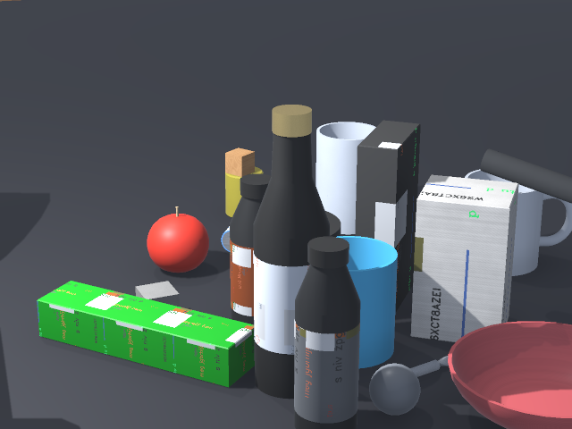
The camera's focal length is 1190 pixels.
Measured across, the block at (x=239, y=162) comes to 3 centimeters.
